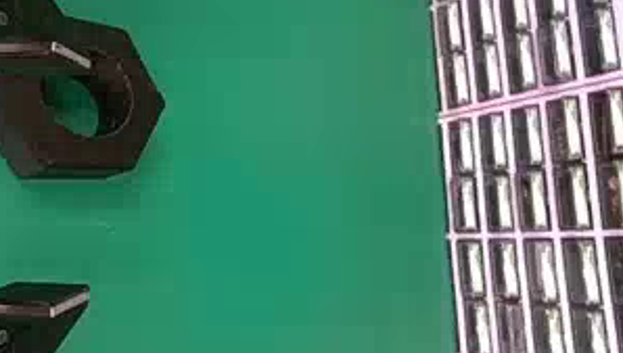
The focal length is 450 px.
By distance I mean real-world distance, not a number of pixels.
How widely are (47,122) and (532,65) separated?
544mm

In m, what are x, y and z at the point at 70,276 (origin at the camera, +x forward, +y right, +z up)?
(0.272, -0.151, -0.063)

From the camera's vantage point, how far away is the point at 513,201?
0.575 meters

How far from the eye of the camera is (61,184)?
0.900 feet

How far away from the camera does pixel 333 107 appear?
0.486 metres

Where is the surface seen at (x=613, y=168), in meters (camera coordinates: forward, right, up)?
(0.508, 0.328, 0.009)

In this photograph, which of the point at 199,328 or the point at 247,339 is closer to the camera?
the point at 199,328

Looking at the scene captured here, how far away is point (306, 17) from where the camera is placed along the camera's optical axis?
18.43 inches

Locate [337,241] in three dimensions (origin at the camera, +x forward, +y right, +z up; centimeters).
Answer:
(46.8, 2.6, -6.7)

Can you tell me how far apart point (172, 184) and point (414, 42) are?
428 mm

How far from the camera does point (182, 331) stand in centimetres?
32.6

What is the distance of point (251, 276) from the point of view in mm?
380

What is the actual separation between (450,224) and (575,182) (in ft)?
0.528

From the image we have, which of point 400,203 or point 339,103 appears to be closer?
point 339,103

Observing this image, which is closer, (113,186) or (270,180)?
(113,186)

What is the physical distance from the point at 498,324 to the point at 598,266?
0.138 m

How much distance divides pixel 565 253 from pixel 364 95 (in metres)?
0.295

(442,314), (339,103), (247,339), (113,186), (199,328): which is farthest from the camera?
(442,314)

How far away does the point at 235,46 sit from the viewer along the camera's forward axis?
0.394m

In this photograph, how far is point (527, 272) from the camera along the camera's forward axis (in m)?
0.560

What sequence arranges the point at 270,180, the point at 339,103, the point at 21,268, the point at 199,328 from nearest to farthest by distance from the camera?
the point at 21,268 < the point at 199,328 < the point at 270,180 < the point at 339,103

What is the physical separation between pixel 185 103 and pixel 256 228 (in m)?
0.122

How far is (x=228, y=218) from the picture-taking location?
14.54 inches
